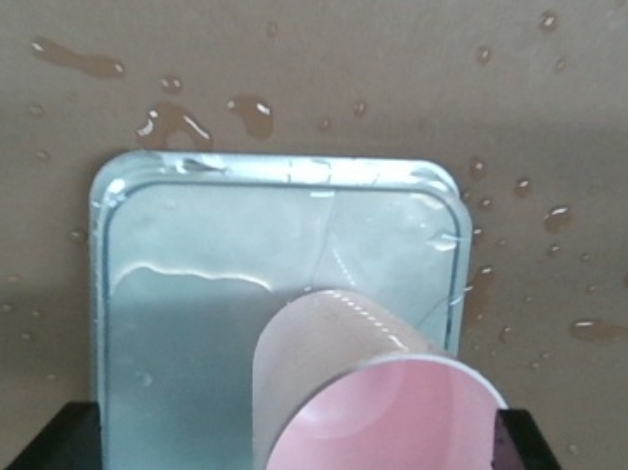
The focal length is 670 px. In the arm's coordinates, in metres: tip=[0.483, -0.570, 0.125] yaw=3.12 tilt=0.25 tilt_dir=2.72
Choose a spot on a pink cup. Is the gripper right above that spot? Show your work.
Pink cup: at (379, 469)
Spot straight below the gripper: (284, 400)
Gap right in the picture ≈ 0.036 m
Gap up in the picture ≈ -0.045 m
Picture right, in the arm's axes = (cos(yaw), sin(yaw)) = (cos(3.12), sin(3.12)) = (-1.000, 0.022)
Picture up, in the arm's axes = (-sin(yaw), cos(yaw)) = (-0.022, -1.000)
Move = gap right × picture right + gap up × picture up = 0.036 × (-1.000, 0.022) + (-0.045) × (-0.022, -1.000) = (-0.035, 0.046) m
Goal = tip + move = (0.483, -0.570) + (-0.035, 0.046) = (0.448, -0.524) m
Length of the move = √((-0.035)² + 0.046²) = 0.058 m
Lined up (within 0.02 m)? 0.058 ≥ 0.02, so no
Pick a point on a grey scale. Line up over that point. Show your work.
Grey scale: at (199, 289)
Spot straight below the gripper: (284, 400)
Gap right in the picture ≈ -0.021 m
Gap up in the picture ≈ 0.012 m
Picture right, in the arm's axes = (cos(yaw), sin(yaw)) = (cos(3.12), sin(3.12)) = (-1.000, 0.022)
Picture up, in the arm's axes = (-sin(yaw), cos(yaw)) = (-0.022, -1.000)
Move = gap right × picture right + gap up × picture up = -0.021 × (-1.000, 0.022) + 0.012 × (-0.022, -1.000) = (0.021, -0.012) m
Goal = tip + move = (0.483, -0.570) + (0.021, -0.012) = (0.504, -0.582) m
Length of the move = √(0.021² + (-0.012)²) = 0.024 m
Already lined up (within 0.02 m)? 0.024 ≥ 0.02, so no
